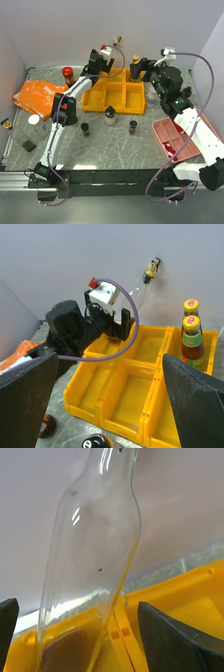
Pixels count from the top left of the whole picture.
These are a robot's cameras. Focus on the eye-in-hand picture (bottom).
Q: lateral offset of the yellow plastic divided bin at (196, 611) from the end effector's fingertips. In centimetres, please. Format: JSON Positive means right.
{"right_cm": 13.2}
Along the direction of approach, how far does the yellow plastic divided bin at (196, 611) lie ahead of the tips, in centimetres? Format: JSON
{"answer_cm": 4.7}
